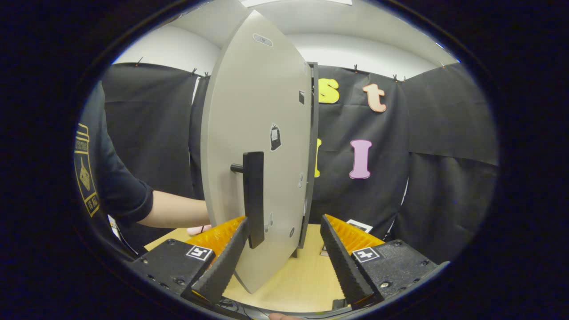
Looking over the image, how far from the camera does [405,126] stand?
0.754m

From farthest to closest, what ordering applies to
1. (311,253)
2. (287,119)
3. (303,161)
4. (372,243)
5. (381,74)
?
(381,74), (311,253), (303,161), (287,119), (372,243)

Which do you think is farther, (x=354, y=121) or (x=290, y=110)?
(x=354, y=121)

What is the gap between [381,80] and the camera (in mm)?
746

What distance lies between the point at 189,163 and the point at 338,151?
3.845 feet

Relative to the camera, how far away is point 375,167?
849mm

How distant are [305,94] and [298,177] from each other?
26.6 centimetres

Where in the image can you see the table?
[306, 275]

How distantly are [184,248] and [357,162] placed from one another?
0.987 m

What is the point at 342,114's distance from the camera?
0.871 m

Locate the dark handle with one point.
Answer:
(253, 200)

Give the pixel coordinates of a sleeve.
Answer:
(111,178)

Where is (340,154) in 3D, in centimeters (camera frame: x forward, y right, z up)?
(90.4, 36.7, 7.0)

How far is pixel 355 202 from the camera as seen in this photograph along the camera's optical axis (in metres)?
0.906

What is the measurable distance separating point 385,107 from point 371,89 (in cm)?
18.7

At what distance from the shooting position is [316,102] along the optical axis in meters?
0.411

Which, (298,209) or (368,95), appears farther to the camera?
(368,95)

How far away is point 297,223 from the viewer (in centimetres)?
43.4

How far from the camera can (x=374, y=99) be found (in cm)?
79.0

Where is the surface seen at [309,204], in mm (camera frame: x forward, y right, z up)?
(465, 80, -159)

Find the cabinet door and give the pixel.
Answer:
(255, 151)
